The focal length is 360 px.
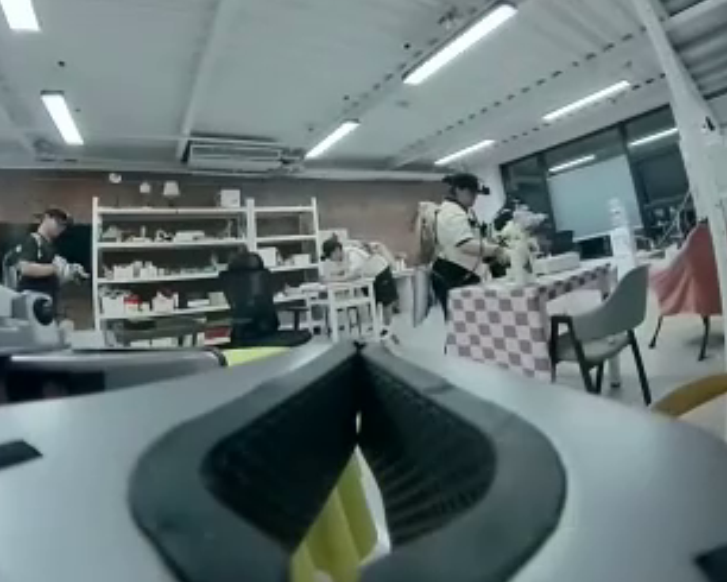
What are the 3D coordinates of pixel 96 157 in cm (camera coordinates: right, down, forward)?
(-364.7, -156.1, 395.4)

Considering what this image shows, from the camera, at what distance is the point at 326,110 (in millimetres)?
3902

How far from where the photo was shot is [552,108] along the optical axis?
3.952m

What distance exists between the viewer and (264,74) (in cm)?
293.3

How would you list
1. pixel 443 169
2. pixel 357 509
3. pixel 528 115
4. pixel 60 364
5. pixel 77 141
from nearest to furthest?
pixel 60 364, pixel 357 509, pixel 77 141, pixel 528 115, pixel 443 169

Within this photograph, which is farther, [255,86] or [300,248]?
[300,248]

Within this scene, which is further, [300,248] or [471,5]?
[300,248]

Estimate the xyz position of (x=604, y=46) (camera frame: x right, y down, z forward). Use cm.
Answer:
(266.9, -243.6, 279.4)

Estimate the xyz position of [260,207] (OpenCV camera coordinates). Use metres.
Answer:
(-1.459, -1.118, 4.838)

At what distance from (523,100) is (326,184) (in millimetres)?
3085

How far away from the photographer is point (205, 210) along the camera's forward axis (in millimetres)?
4376

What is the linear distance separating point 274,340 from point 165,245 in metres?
2.308

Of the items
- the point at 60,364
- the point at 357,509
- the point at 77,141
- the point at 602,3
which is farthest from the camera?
the point at 77,141

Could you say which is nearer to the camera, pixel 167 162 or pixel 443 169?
pixel 167 162

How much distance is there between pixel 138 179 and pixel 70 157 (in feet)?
3.289

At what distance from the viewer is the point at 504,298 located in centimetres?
174.1

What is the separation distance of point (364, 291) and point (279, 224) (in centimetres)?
168.9

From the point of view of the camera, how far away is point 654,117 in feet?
12.332

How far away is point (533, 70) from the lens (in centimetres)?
329.4

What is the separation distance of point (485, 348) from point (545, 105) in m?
3.749

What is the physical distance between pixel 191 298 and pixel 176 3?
11.537ft

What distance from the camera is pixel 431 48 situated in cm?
273.6

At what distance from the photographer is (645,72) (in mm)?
3204
